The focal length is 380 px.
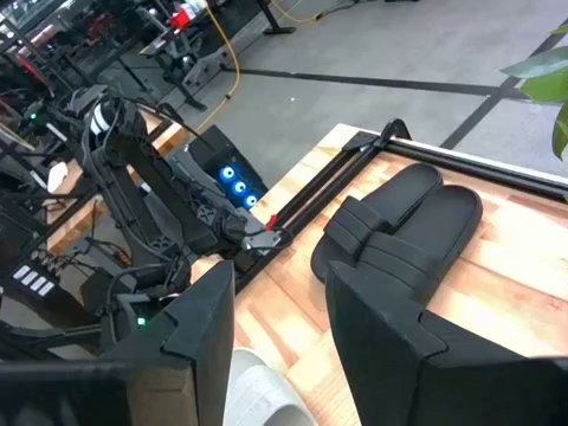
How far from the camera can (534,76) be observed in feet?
0.627

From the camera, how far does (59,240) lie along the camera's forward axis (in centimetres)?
153.0

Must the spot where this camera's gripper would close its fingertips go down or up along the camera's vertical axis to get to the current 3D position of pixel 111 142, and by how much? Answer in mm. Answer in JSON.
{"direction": "up", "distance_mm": 119}

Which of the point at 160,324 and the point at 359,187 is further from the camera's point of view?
the point at 359,187

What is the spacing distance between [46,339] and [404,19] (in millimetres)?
3594

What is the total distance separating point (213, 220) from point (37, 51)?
456.5 cm

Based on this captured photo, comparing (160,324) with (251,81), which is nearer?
(160,324)

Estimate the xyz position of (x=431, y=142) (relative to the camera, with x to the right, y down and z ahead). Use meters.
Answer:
(0.786, -0.380, 2.137)

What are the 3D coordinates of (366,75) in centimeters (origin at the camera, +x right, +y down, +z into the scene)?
(63.0, -107.0, 303.2)

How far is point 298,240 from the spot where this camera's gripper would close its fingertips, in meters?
0.664

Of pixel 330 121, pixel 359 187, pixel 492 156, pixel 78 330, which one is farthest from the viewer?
pixel 330 121

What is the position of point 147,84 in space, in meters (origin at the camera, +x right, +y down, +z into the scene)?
(-1.739, -1.632, 4.733)

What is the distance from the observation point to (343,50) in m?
3.556

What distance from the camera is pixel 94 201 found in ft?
5.208

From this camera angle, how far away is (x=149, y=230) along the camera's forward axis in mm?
550

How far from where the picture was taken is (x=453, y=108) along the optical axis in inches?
87.77

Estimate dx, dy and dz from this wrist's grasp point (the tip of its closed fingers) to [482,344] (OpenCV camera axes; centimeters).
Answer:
(3.1, 0.4, -4.5)

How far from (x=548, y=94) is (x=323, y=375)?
0.310m

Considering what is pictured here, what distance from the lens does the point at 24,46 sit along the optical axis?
3986 millimetres

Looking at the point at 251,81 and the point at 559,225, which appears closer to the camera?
the point at 559,225

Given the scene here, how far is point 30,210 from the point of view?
1727 millimetres

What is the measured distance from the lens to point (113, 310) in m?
0.481

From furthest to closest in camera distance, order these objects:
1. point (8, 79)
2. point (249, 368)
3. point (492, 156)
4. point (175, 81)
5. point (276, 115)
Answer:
1. point (175, 81)
2. point (8, 79)
3. point (276, 115)
4. point (492, 156)
5. point (249, 368)

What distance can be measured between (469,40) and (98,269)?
264.2 cm

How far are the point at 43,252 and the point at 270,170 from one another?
1.616 meters

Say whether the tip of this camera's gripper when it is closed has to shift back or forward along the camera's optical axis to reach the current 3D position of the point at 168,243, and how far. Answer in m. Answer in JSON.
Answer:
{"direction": "forward", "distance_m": 0.449}

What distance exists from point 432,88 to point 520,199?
210.1 centimetres
